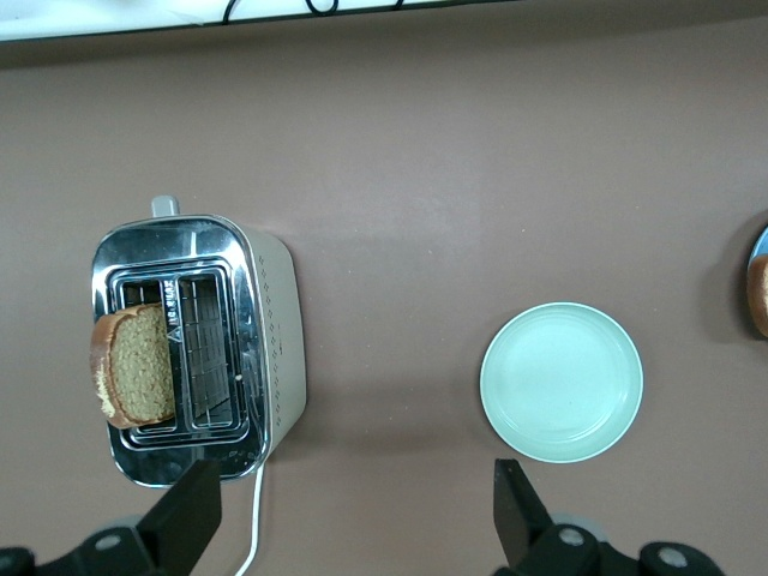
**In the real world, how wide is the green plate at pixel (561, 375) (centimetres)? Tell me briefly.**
Width-wise, the green plate at pixel (561, 375) comes in at 20 centimetres.

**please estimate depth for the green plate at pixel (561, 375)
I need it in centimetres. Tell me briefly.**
The green plate at pixel (561, 375) sits 58 centimetres from the camera.

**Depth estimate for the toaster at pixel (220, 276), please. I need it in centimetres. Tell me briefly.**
The toaster at pixel (220, 276) lies at roughly 42 centimetres from the camera.

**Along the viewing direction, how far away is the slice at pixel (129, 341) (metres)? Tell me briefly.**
In this image, the depth of the slice at pixel (129, 341) is roughly 0.39 metres.

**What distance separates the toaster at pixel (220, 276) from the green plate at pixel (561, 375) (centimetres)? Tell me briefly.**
The toaster at pixel (220, 276) and the green plate at pixel (561, 375) are 42 centimetres apart.

